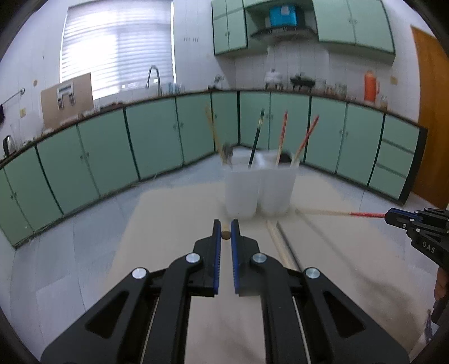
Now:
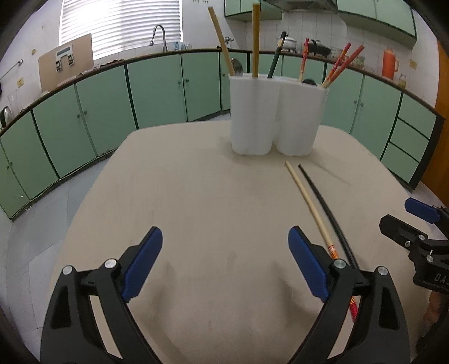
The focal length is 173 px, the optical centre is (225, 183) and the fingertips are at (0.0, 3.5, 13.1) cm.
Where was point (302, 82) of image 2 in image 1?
[278, 162]
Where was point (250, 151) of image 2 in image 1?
[240, 214]
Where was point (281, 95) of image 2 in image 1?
[261, 178]
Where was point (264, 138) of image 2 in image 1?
[250, 205]
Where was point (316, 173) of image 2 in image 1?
[290, 228]
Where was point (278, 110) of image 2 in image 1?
[260, 187]
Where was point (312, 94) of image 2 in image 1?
[285, 174]
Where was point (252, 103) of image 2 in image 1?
[239, 186]
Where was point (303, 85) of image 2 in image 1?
[278, 168]
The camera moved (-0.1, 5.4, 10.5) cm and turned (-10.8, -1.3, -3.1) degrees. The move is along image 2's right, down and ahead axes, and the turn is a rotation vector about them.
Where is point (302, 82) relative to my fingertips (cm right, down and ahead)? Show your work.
Same point in image 1: (278, 162)
Lens distortion: too large to triangulate
Depth ~ 23.6 cm
Right of the camera ~ 13.0 cm
Down from the camera ~ -17.4 cm
Offset = (right, down, depth) - fingertips = (13.0, -17.4, 23.6) - (0.0, 3.5, 13.1) = (13.0, -20.9, 10.5) cm
Is that point where the fingertips would close? no
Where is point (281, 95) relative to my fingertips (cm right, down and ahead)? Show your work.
Same point in image 1: (261, 178)
Lens distortion: too large to triangulate
Depth ~ 20.7 cm
Right of the camera ~ 7.7 cm
Down from the camera ~ -12.2 cm
Offset = (right, down, depth) - fingertips = (7.7, -12.2, 20.7) - (0.0, 3.5, 13.1) = (7.7, -15.7, 7.6) cm
Is that point where the fingertips would close? no
